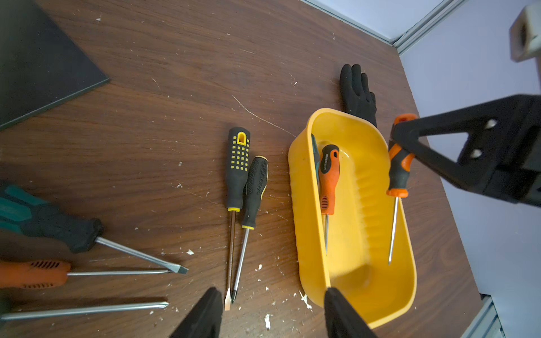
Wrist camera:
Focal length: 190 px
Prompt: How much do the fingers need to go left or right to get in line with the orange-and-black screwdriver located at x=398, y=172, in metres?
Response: right 0.131 m

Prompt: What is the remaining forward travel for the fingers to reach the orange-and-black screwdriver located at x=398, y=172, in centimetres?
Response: 11.6 cm

